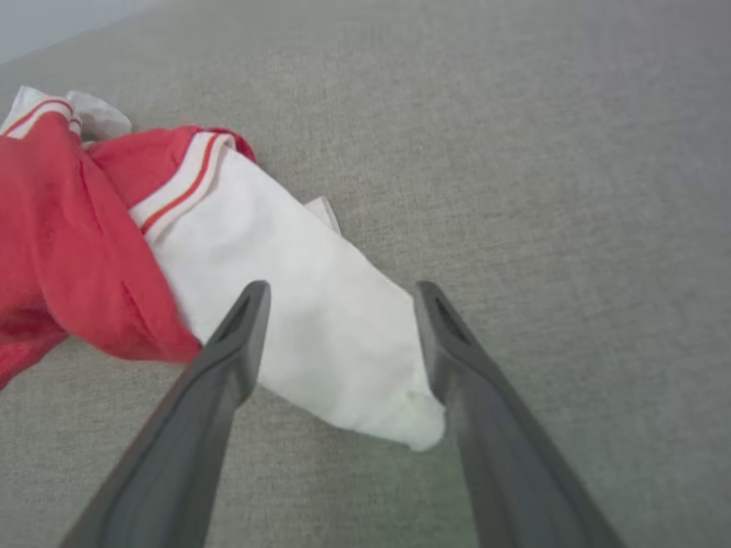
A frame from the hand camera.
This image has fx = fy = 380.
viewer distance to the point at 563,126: 16.5 centimeters
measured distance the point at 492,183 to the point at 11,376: 22.7 centimeters
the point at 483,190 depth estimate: 15.6 centimeters
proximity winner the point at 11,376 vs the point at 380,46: The point at 11,376
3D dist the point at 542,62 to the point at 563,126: 4.5 centimeters
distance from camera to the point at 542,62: 18.5 centimeters
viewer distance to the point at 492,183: 15.7 centimeters
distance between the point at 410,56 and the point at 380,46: 2.1 centimeters
